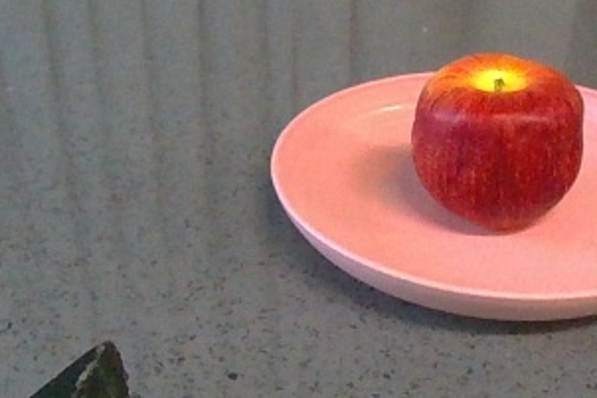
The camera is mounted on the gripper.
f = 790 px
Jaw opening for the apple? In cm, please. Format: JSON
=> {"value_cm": 6.8}
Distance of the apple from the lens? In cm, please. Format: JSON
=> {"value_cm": 30.2}
